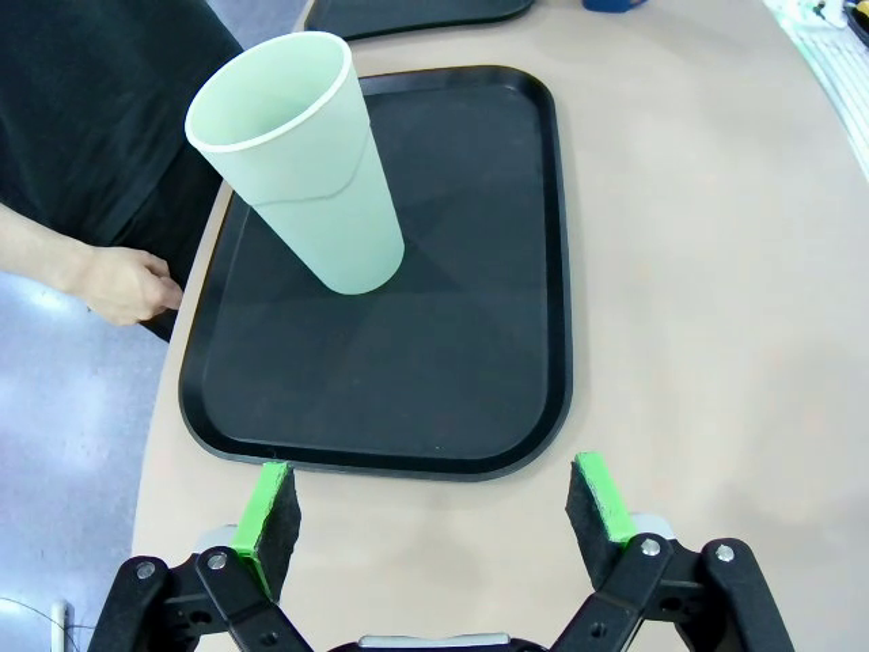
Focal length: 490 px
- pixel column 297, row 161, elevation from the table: 5.6 inches
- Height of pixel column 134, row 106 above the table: 2.2 inches
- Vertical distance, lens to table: 11.3 inches
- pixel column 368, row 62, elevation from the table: 0.0 inches
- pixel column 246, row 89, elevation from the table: 5.8 inches
